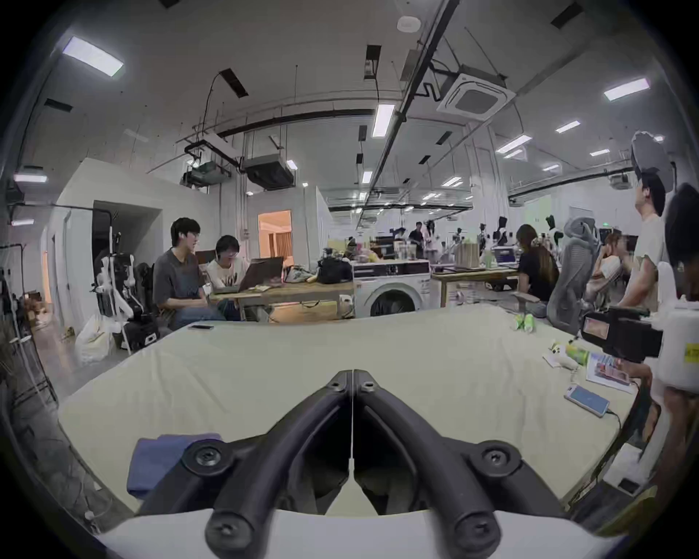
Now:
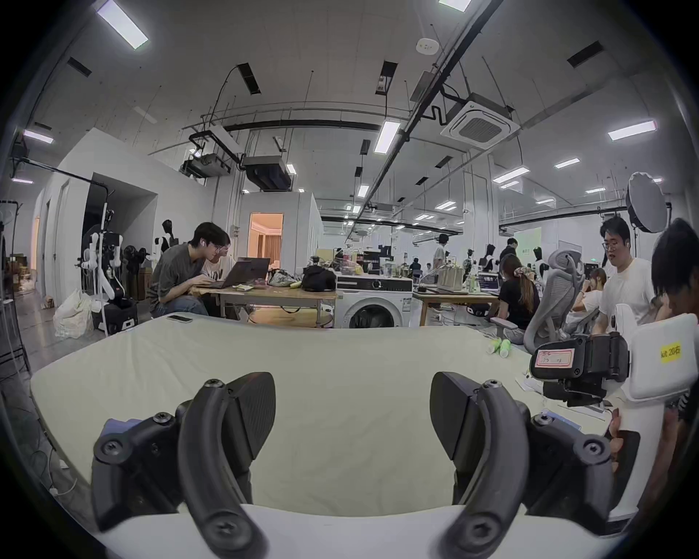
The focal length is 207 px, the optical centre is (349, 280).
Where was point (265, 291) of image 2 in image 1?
[282, 289]
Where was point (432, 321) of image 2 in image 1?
[452, 301]
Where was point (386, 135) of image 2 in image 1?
[382, 118]
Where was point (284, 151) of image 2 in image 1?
[282, 148]
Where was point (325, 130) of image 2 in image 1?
[320, 122]
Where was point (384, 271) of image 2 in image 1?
[400, 255]
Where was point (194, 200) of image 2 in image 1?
[199, 209]
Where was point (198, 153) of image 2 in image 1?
[196, 163]
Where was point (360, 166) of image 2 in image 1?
[361, 153]
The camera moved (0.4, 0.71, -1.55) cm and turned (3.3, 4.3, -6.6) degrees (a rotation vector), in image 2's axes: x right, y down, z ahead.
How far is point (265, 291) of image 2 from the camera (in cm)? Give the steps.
Match in image 1: (282, 289)
Lens distortion: small
With the camera's turn undone = (282, 289) rotated by (-3.3, -4.3, 6.6) degrees = (263, 292)
Shift in x = 263 − 265 = -2 px, too small to triangulate
Depth by eye ≈ 125.6 cm
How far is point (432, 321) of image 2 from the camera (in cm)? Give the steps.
Match in image 1: (452, 301)
Lens distortion: too large to triangulate
Depth by eye ≈ 334.0 cm
